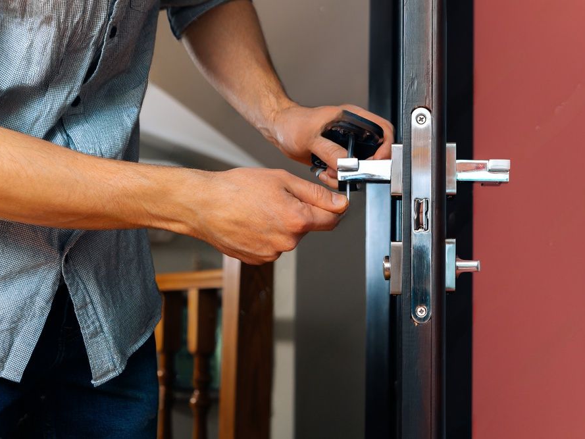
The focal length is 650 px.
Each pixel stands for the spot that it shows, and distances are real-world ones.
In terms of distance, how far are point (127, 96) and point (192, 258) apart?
1.19 metres

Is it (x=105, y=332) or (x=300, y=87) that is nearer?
(x=105, y=332)

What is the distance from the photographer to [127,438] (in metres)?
0.80

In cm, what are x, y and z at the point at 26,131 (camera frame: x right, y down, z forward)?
(-29, -9, 70)

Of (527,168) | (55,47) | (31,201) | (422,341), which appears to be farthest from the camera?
(527,168)

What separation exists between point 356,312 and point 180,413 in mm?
814

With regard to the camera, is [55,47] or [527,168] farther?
[527,168]

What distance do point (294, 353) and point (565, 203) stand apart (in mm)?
838

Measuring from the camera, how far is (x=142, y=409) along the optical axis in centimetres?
82

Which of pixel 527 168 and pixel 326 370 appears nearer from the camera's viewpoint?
pixel 527 168

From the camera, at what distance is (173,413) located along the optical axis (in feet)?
6.31

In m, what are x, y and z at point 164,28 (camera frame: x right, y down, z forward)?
(-0.40, -0.60, 2.03)

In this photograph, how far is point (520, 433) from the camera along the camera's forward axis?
0.90 metres

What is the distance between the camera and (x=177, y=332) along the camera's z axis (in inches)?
72.3

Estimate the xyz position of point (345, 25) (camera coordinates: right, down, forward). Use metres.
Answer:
(0.11, -0.42, 1.41)

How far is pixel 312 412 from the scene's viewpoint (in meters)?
1.50

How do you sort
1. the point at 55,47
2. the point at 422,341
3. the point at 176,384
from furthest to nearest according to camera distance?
the point at 176,384 > the point at 55,47 > the point at 422,341

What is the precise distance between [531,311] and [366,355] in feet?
0.93

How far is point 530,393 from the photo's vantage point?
0.90 meters

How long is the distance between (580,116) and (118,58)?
611mm

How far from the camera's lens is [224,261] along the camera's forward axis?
1.51 meters

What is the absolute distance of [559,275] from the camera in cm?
89

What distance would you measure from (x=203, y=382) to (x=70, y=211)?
1.23 m
